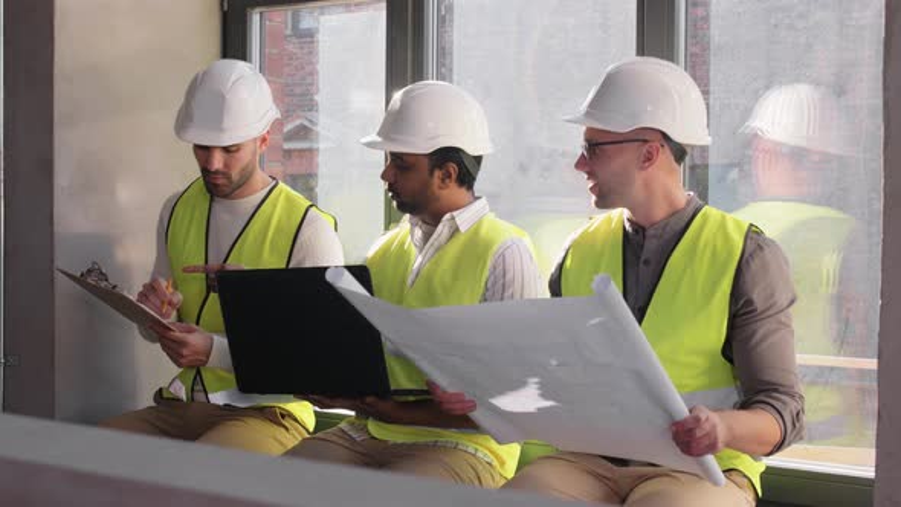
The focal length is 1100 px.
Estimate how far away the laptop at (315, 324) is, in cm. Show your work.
Edges: (225, 331), (380, 333)
Real size: about 31.0 cm
Size in the image = sqrt((380 - 225)^2 + (333 - 331)^2) = 155 px
Distance from the camera = focal length * real size / size in the image = 1100 * 31.0 / 155 = 220.0 cm
